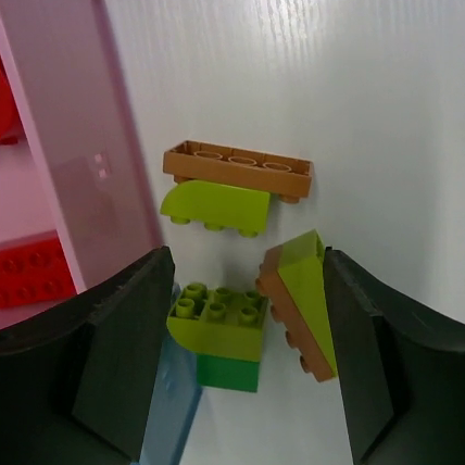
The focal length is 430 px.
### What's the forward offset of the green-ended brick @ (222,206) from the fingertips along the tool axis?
Roughly 3.9 centimeters ahead of the tips.

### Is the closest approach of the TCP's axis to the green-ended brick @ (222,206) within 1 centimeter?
No

